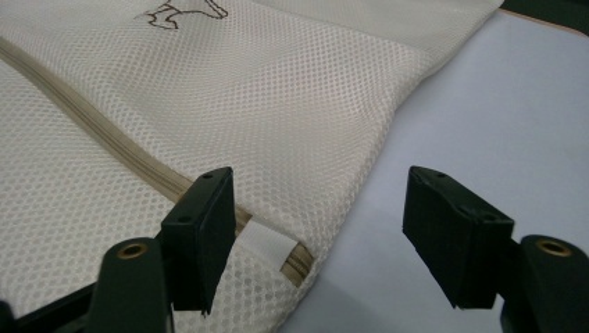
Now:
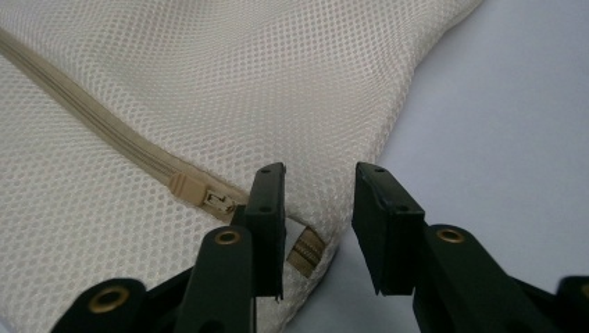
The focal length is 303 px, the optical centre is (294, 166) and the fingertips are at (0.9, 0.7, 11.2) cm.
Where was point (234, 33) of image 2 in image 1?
[237, 70]
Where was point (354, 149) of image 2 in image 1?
[341, 177]
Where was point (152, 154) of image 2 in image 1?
[161, 173]
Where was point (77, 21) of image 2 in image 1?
[97, 50]
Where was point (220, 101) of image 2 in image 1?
[223, 129]
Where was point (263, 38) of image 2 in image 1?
[263, 75]
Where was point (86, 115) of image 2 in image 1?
[101, 135]
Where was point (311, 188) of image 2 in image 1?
[304, 209]
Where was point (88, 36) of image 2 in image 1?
[107, 65]
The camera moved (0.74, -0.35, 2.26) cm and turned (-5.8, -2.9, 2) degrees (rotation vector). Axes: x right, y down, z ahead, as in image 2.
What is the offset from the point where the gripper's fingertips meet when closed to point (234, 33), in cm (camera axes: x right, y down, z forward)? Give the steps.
In image 1: (237, 70)
Lens distortion: small, but the point shifts too little to triangulate reliably
Depth ≈ 21.1 cm
Right of the camera = (x - centre x) × depth / focal length = (234 - 294) × 21.1 / 303 = -4.2 cm
Down from the camera = (y - centre y) × depth / focal length = (33 - 166) × 21.1 / 303 = -9.3 cm
From the fingertips = (right, down, depth) - fingertips = (-4.2, -9.3, 21.1) - (0.9, 0.7, 11.2) = (-5.1, -10.0, 9.9) cm
Between the fingers? no
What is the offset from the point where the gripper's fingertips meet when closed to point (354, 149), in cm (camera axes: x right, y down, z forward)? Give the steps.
In image 1: (341, 177)
Lens distortion: small
With the camera's turn undone = (341, 177) rotated by (5.8, 2.9, -2) degrees = (357, 144)
Shift in y = 144 - 149 = -5 px, too small to triangulate
Depth ≈ 15.4 cm
Right of the camera = (x - centre x) × depth / focal length = (354 - 294) × 15.4 / 303 = 3.0 cm
Down from the camera = (y - centre y) × depth / focal length = (149 - 166) × 15.4 / 303 = -0.9 cm
From the fingertips = (right, down, depth) - fingertips = (3.0, -0.9, 15.4) - (0.9, 0.7, 11.2) = (2.1, -1.6, 4.2) cm
Between the fingers? no
